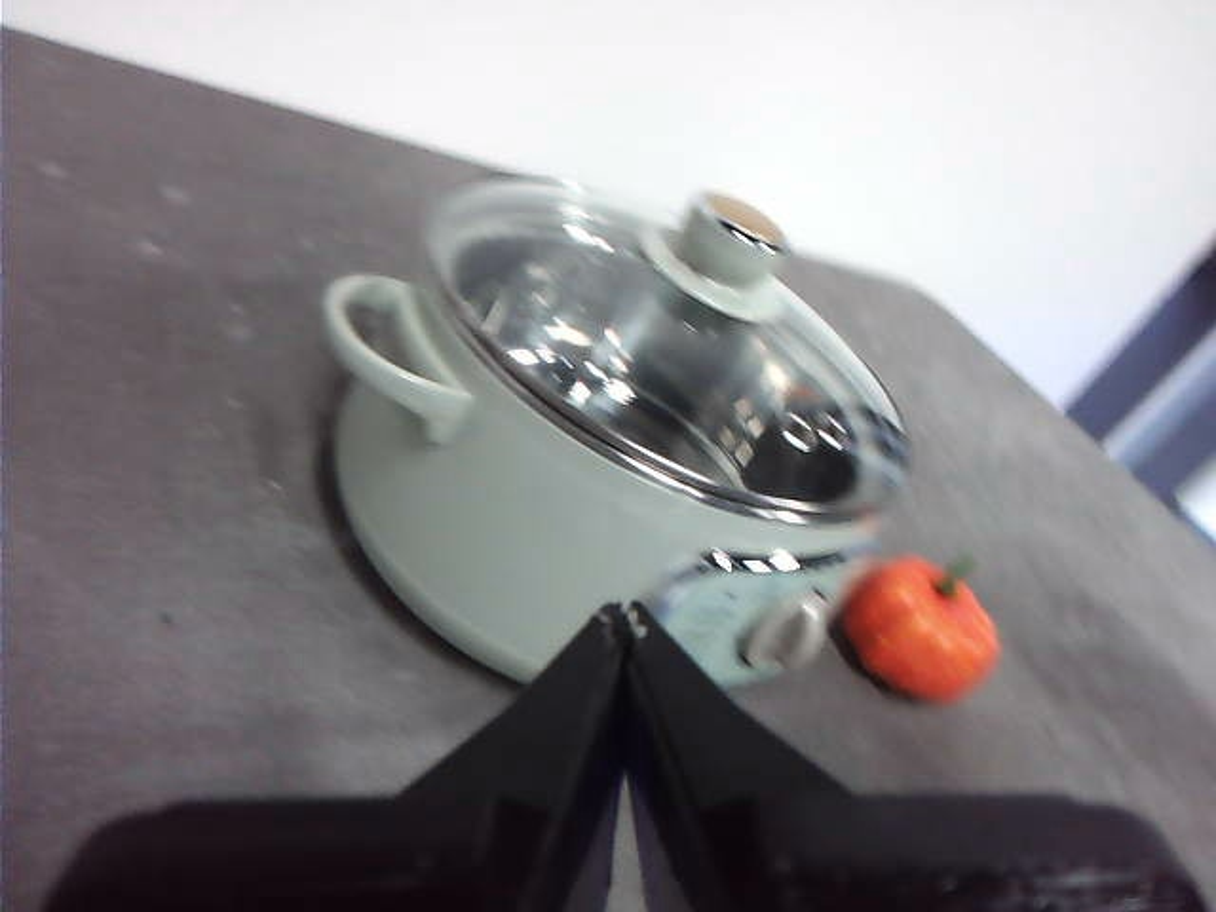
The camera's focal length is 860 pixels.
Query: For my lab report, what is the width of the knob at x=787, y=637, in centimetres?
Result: Probably around 3.8 cm.
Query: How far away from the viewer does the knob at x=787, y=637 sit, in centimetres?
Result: It's about 33.6 cm away.
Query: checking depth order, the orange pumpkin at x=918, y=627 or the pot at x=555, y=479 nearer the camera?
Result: The pot is nearer.
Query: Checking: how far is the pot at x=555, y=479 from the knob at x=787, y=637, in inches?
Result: Close to 4.5 in.
